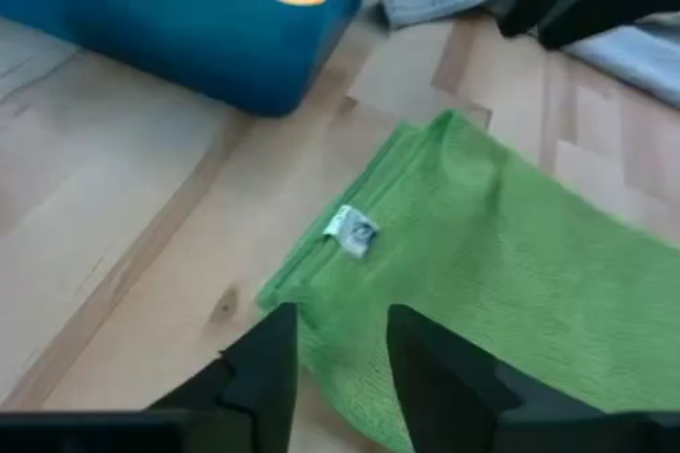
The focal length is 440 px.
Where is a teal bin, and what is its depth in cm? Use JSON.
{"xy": [242, 49], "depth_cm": 20.6}
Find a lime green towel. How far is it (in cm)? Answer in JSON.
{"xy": [586, 301], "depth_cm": 20.3}
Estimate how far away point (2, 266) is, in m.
0.16
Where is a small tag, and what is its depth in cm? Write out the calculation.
Pixel: (352, 229)
Endpoints: (333, 216), (371, 244)
Size in pixels = sqrt((371 - 333)^2 + (244 - 216)^2) = 47 px
Physical size: about 2.0 cm
Depth = focal length * physical size / size in pixels = 440 * 2.0 / 47 = 18.7 cm
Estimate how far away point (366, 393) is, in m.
0.16
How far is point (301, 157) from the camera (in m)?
0.22
